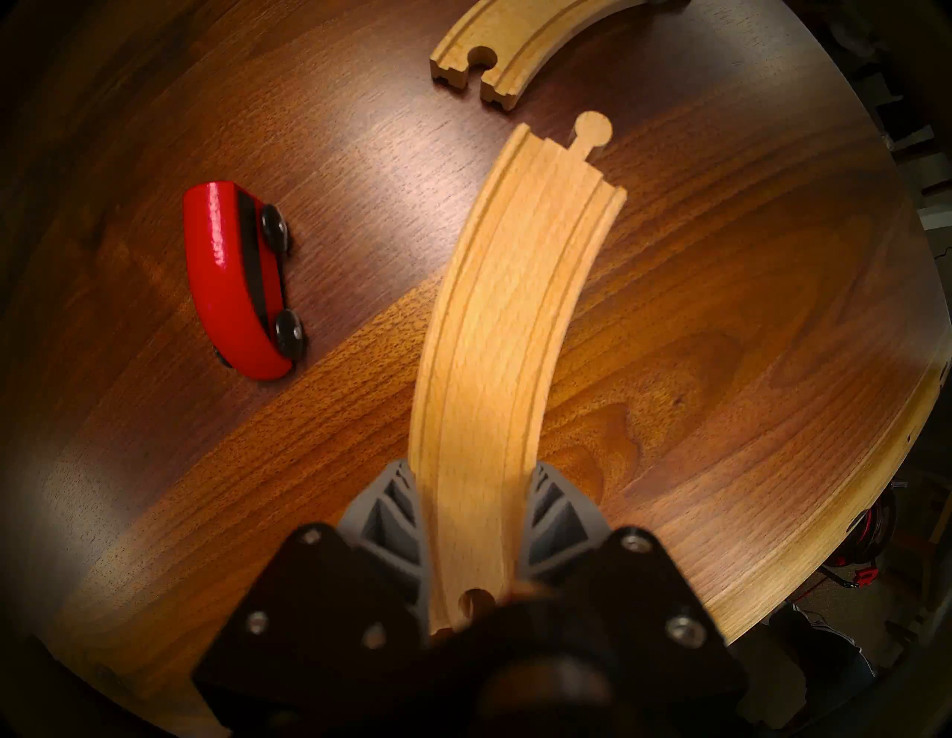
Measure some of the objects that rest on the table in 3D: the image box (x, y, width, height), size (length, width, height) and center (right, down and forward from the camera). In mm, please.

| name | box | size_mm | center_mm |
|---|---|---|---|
| red toy train | [183, 181, 122, 199] | [68, 28, 38] | [-84, -30, 127] |

